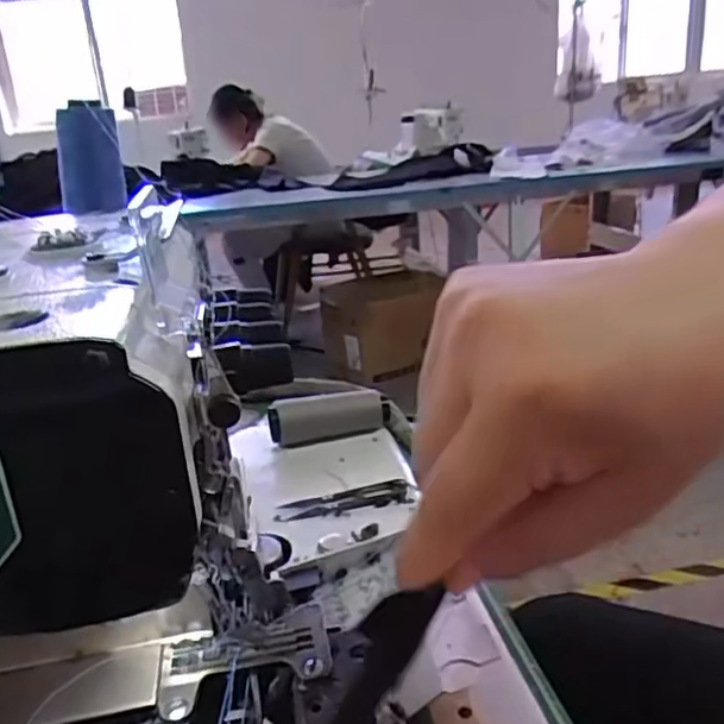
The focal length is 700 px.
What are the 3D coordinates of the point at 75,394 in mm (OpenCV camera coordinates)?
(-79, 9, 192)

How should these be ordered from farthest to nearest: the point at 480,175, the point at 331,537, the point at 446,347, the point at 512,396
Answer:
the point at 480,175
the point at 331,537
the point at 446,347
the point at 512,396

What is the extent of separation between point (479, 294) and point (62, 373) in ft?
0.378

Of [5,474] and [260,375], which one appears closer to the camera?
[5,474]

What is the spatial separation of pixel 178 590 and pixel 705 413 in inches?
6.33

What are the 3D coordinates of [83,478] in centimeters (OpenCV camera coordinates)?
(-8.0, 3.3, 20.0)

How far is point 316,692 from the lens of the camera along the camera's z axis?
247mm

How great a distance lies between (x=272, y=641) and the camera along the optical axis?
267 mm

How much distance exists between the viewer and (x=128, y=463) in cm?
20.2

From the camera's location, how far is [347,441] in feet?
2.117

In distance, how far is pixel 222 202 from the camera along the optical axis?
8.088 ft

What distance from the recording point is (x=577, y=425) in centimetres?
16.4

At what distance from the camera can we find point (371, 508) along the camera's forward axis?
53.7cm

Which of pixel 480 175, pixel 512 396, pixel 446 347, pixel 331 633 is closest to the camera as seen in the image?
pixel 512 396

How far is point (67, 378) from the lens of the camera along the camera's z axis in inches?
7.49

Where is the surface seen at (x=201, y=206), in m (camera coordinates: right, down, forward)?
(-0.561, -0.545, 2.417)

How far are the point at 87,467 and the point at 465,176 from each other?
261.0 centimetres

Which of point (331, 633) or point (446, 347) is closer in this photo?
point (446, 347)

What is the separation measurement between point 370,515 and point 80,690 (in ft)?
0.959

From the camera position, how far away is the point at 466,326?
7.00 inches

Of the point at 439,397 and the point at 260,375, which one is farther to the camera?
the point at 260,375

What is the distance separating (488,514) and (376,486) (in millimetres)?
383

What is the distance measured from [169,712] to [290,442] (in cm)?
40.2
